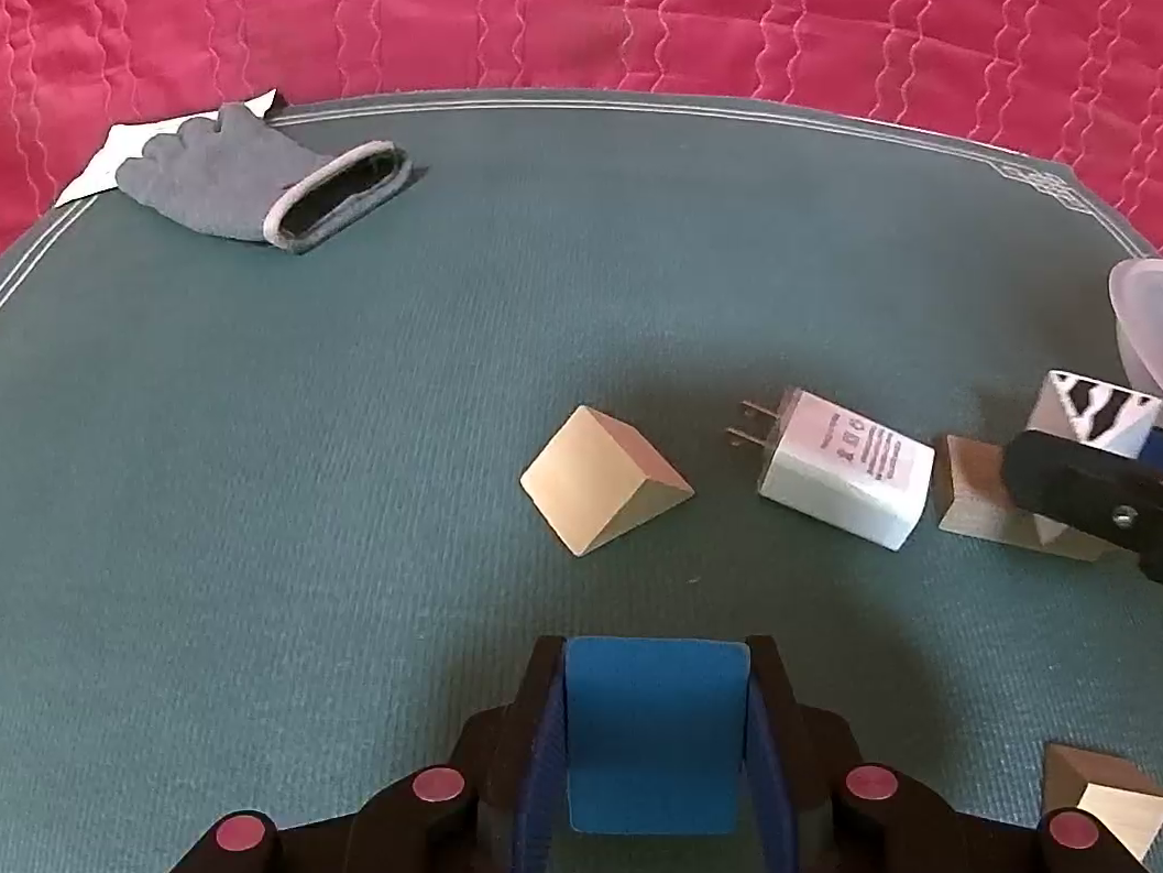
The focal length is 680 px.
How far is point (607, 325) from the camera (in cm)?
23.4
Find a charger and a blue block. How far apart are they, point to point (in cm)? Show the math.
Charger: pixel (836, 466), depth ≈ 17.3 cm
Blue block: pixel (654, 710), depth ≈ 10.7 cm
Gap in the image plane ≈ 6.2 cm
Depth gap = 17.3 - 10.7 = 6.6 cm
Distance = sqrt(gap in the image plane^2 + depth gap^2) = sqrt(6.2^2 + 6.6^2) = 9.1 cm
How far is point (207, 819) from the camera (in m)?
0.110
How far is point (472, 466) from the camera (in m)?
0.186
